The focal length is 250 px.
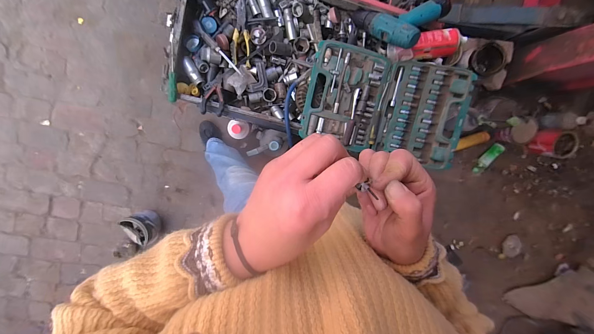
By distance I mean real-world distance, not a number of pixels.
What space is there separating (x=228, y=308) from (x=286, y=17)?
2.190 ft

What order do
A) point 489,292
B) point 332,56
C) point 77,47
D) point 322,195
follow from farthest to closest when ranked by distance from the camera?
point 489,292
point 77,47
point 332,56
point 322,195

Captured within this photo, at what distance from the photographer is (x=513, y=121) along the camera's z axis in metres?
1.071

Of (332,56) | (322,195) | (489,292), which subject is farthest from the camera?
(489,292)

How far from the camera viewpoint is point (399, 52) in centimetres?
62.1

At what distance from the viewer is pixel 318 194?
6.75 inches

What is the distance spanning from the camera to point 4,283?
125.1cm

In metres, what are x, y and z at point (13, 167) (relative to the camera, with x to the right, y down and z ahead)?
(-1.400, 0.003, 1.239)

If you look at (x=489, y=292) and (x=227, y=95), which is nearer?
(x=227, y=95)

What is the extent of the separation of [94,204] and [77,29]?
2.825 feet

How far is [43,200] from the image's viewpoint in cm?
125.5

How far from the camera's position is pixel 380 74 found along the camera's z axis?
2.080 feet

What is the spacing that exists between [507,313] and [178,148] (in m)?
2.310

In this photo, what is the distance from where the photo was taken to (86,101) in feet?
4.124

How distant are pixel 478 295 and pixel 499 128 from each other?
1.079m

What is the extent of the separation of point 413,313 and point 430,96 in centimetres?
55.1

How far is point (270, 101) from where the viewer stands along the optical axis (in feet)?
2.219

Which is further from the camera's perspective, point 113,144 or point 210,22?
point 113,144

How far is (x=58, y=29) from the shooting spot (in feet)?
3.934

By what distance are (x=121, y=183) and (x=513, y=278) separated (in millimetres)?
2424

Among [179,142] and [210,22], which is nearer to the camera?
[210,22]

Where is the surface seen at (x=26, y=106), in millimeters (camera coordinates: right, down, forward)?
(-1334, -296, 1238)

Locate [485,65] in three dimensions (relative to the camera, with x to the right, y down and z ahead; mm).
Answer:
(908, -491, 1208)
